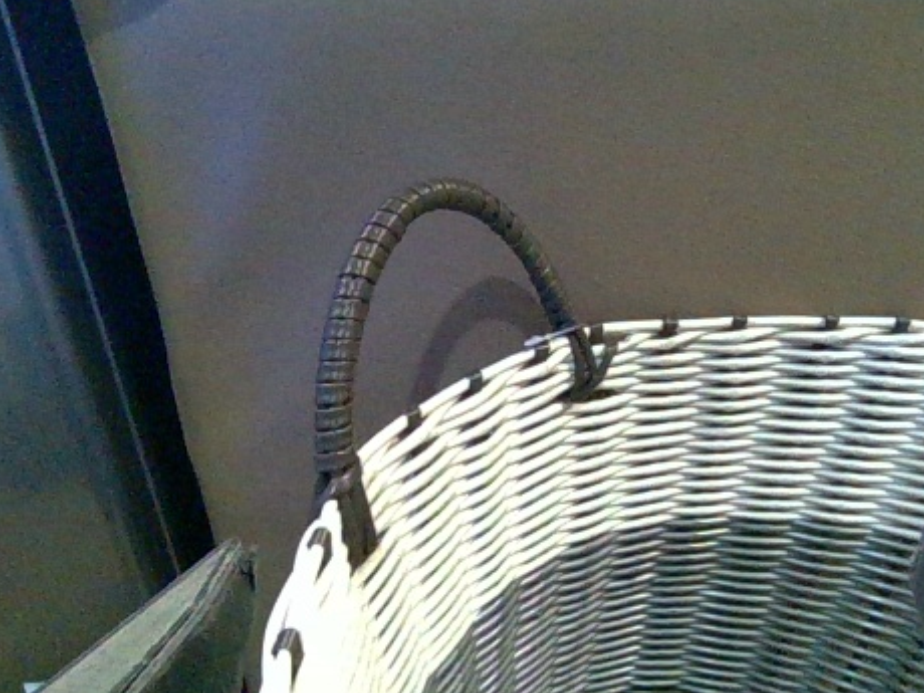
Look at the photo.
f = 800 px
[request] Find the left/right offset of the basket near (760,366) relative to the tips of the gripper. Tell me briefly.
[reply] Estimate: 4.5 in right.
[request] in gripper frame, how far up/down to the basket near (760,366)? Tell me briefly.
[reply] It's 4.5 in down in the gripper's frame.
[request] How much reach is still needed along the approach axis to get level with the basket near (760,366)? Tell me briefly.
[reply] About 9.8 in, forward only.
